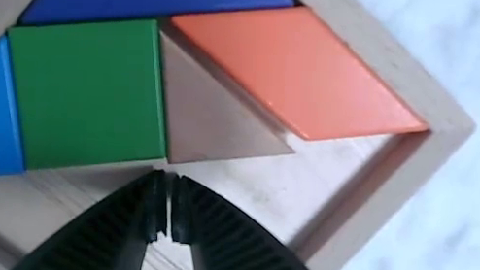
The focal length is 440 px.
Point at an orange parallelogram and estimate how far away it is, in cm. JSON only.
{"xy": [292, 74], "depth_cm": 11.4}
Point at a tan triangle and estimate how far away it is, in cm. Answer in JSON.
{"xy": [210, 120], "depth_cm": 11.3}
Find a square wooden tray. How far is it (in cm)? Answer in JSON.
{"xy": [397, 73], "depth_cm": 11.8}
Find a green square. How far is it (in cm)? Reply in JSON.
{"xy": [86, 92], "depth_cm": 10.9}
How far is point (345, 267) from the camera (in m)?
0.137
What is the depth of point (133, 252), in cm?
10.1
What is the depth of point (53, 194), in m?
0.122
